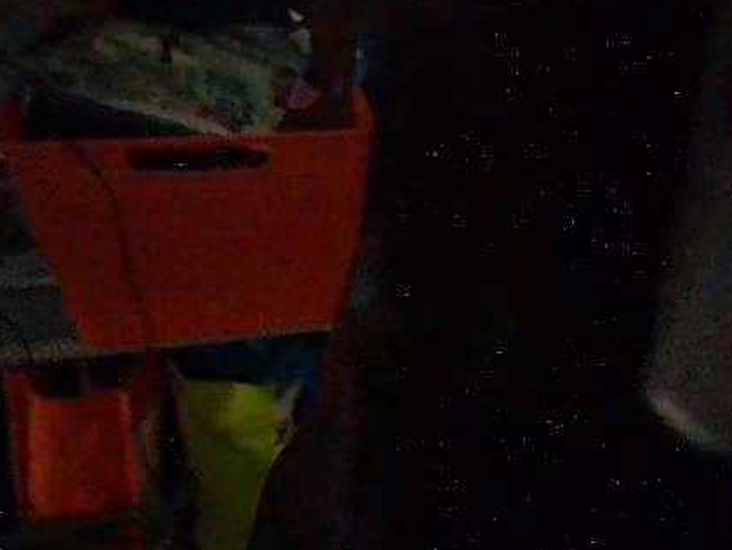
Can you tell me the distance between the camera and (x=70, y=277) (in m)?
0.57

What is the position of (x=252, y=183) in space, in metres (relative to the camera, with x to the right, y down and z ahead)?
(-0.085, -0.068, 0.550)

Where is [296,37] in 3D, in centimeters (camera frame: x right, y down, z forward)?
(-6.7, -23.1, 70.5)

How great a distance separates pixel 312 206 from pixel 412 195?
52.4 cm

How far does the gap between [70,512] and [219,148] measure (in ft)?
1.44

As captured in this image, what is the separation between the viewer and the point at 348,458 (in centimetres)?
7.3

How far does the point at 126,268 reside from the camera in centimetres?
57.7

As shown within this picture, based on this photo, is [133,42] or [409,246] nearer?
[409,246]

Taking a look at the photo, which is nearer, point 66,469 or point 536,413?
point 536,413

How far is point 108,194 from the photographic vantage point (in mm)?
532

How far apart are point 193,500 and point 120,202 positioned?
0.41 m

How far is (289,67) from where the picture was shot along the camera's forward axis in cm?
66.7

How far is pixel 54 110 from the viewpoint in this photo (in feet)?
1.85

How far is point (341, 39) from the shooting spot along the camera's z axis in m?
0.67

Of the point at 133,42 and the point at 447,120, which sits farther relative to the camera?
the point at 133,42

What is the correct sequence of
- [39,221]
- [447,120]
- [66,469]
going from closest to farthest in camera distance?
[447,120] < [39,221] < [66,469]

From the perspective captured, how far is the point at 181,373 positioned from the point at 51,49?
320 mm

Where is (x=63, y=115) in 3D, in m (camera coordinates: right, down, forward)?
(-0.230, -0.121, 0.566)

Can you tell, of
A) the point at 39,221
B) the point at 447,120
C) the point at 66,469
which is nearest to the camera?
the point at 447,120

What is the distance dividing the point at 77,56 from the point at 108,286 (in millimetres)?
204

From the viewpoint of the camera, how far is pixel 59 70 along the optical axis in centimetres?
59.6

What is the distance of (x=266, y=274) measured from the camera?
610 mm

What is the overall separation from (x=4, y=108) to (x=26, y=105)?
0.02 meters
